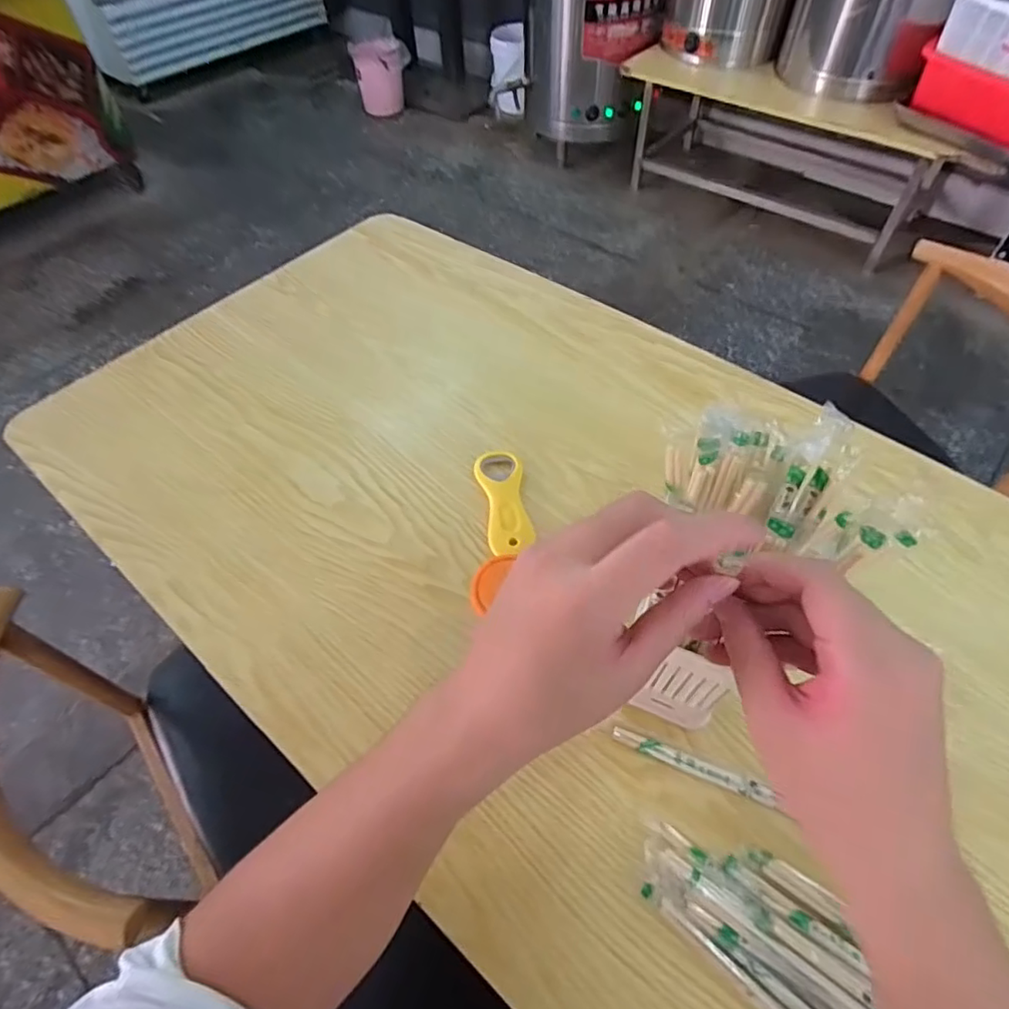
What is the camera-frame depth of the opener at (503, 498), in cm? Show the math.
Opposite edges: (494, 451), (515, 555)
Physical size across the view ≈ 10.2 cm
Size in pixels = √((515 - 494)² + (555 - 451)²) = 106 px
Focal length ≈ 590 px
Distance = focal length × physical size / size in pixels = 590 × 10.2 / 106 = 56.8 cm
